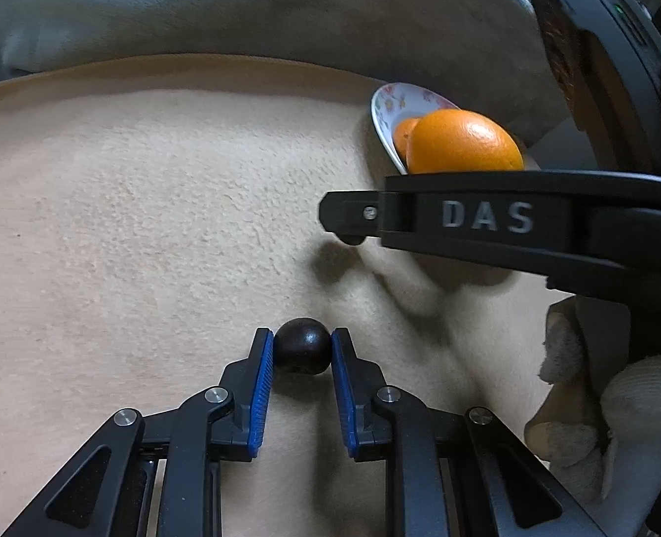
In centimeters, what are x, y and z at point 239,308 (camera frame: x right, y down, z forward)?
(-4.0, 1.8, 12.8)

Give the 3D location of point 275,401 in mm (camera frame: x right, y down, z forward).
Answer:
(-22, 56, 118)

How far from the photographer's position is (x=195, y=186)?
0.142 m

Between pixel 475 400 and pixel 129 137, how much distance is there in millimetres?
259

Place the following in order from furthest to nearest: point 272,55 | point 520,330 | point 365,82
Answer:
point 365,82, point 520,330, point 272,55

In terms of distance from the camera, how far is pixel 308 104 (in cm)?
20.0

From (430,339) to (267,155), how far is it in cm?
14.4

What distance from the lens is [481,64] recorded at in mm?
234

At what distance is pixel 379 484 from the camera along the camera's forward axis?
0.117 meters

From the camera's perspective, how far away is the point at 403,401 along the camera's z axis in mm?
77

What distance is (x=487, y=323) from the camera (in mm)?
188

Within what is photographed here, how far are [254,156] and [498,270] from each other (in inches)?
7.89

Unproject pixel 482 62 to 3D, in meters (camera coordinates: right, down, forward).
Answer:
(0.164, -0.210, 0.232)

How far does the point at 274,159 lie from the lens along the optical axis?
169 mm

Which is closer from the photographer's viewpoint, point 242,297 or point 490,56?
point 242,297

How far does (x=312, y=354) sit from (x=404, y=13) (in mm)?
244

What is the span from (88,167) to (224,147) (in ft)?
0.267

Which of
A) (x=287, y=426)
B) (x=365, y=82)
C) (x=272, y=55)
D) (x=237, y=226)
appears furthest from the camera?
(x=365, y=82)

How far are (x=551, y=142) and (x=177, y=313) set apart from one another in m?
0.558

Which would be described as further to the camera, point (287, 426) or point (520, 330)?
point (520, 330)

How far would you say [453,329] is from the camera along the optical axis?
173mm

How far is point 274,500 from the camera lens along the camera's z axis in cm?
9.8

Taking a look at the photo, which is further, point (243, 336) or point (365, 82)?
point (365, 82)
